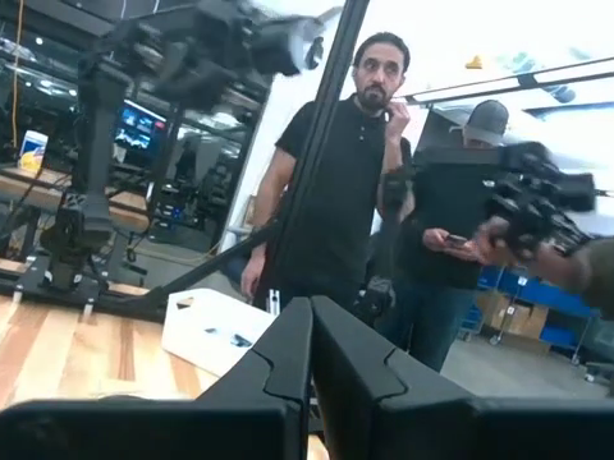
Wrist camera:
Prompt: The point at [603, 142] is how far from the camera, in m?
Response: 4.148

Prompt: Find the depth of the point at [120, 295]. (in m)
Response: 0.734

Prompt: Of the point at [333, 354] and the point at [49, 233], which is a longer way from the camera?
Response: point at [49, 233]

